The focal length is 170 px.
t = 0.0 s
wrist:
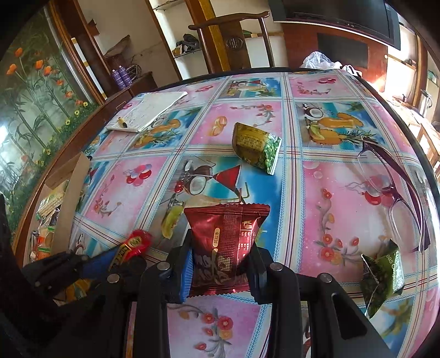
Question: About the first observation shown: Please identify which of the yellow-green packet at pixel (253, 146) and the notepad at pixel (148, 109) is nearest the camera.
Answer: The yellow-green packet

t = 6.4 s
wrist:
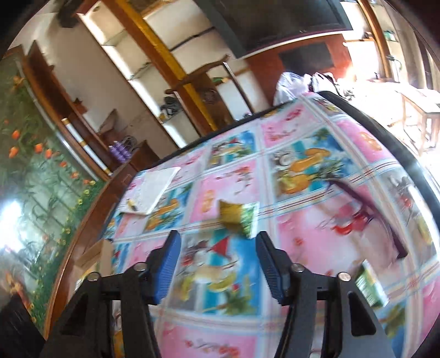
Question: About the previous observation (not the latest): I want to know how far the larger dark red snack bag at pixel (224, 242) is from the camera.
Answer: 9.3 cm

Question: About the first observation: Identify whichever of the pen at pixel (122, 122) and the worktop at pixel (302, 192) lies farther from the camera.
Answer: The pen

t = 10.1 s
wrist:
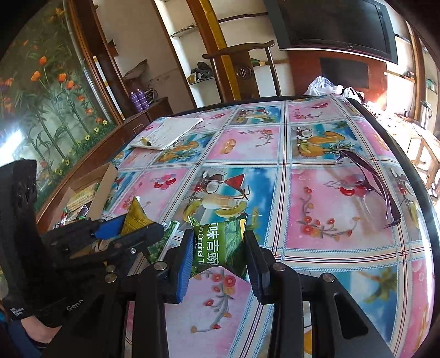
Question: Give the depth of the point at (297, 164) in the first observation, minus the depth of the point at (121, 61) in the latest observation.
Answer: -110.8 cm

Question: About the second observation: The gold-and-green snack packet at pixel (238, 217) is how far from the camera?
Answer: 21.5 cm

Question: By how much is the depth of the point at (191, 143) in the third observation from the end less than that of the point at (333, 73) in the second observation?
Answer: 77.0 cm

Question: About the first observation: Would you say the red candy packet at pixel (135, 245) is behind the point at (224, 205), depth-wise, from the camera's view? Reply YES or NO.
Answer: YES

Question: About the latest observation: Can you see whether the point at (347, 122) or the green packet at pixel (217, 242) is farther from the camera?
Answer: The point at (347, 122)

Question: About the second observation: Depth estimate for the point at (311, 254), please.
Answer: 15.0 cm

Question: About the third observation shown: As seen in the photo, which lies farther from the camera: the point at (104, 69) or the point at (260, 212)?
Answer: The point at (104, 69)

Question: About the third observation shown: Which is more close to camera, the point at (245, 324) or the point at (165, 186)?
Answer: The point at (245, 324)

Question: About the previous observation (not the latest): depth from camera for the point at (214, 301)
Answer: 16.8 cm

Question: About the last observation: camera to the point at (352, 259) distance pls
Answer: 11.3 cm

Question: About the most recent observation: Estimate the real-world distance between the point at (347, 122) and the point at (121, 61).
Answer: 216.1 cm

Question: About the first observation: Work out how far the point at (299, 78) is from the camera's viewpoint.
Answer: 30.0 cm

